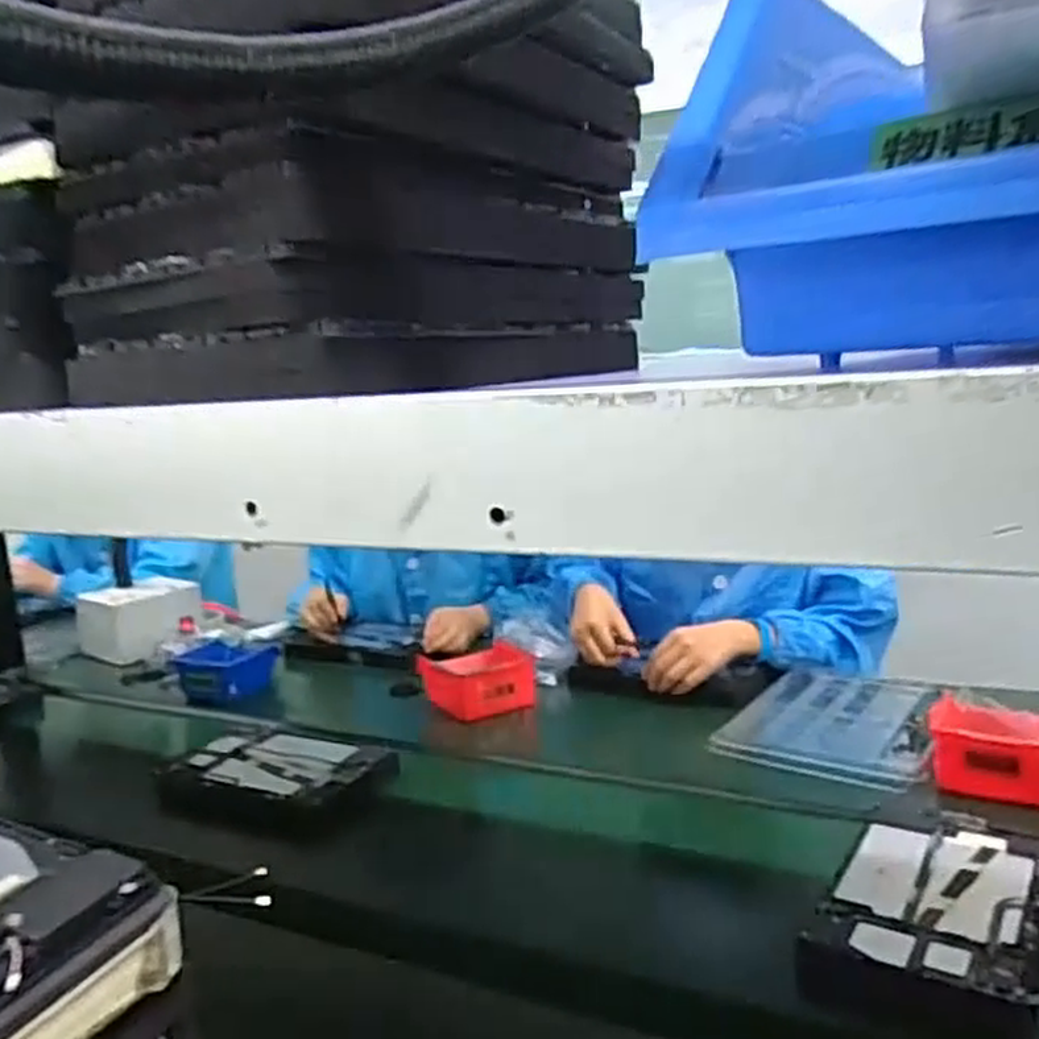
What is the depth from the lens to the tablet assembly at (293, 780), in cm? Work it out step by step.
Edge pixels: (168, 763), (374, 798)
True size parallel to the image plane ≈ 24.5 cm
Size in the image = √((374 − 168)² + (798 − 763)²) = 209 px
Focal length ≈ 950 px
Distance = focal length × true size ÷ size in the image = 950 × 24.5 ÷ 209 = 111.4 cm
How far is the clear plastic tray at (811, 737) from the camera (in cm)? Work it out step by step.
Edge pixels: (708, 739), (927, 774)
True size parallel to the image plane ≈ 26.8 cm
Size in the image = √((927 − 708)² + (774 − 739)²) = 222 px
Distance = focal length × true size ÷ size in the image = 950 × 26.8 ÷ 222 = 114.7 cm
